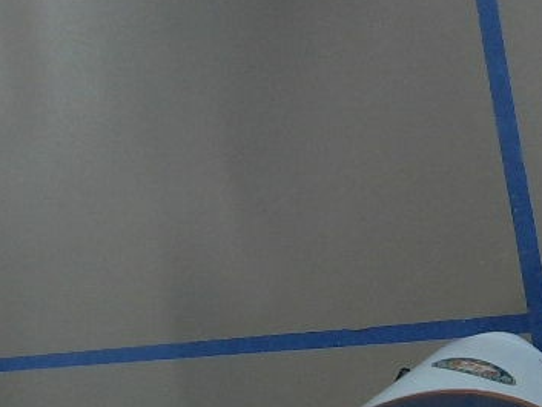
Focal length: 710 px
Going by depth from the camera, is point x=541, y=330 the nearer one relative to point x=148, y=232? Return a boolean. True
How far apart are point x=541, y=330 and point x=125, y=363 in real space, point to point? Roughly 26.1 cm.
Find the depth of point x=17, y=291. Roughly 50.8 cm.
Looking at this photo, is point x=532, y=401 or point x=125, y=363 farther from where the picture was taken? Point x=125, y=363.
Need depth of point x=88, y=218 from the camera. Roughly 48.4 cm.
How far is point x=269, y=25 from me, looking through this camera? Roughly 43.3 cm.
How far is point x=269, y=25 to point x=148, y=232? Roughly 15.2 cm.
